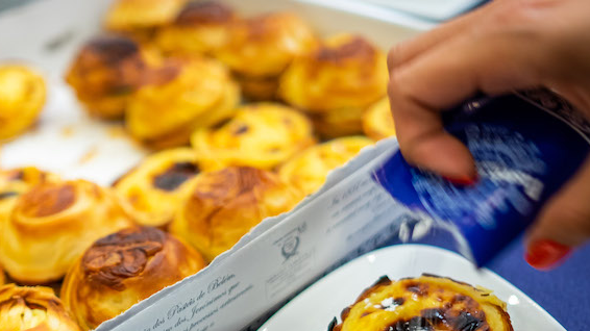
Say the depth of the blue powdered sugar container at (505, 169). (in inches)
Depth: 14.9 in.

